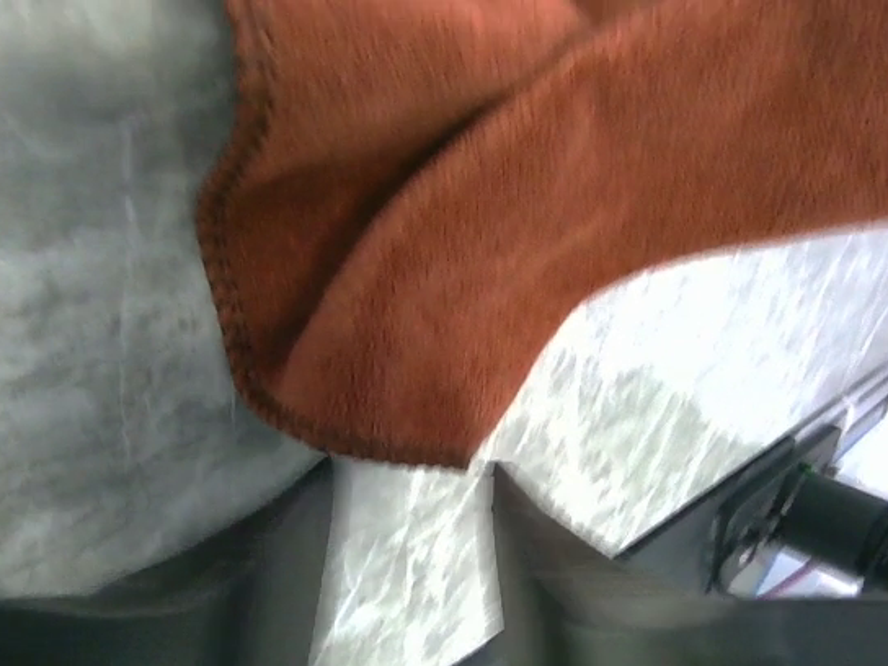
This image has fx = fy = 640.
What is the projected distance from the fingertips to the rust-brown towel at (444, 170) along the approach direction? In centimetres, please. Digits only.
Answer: 4.9
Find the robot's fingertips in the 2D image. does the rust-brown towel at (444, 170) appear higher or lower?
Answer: higher
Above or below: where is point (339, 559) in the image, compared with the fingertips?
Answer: below
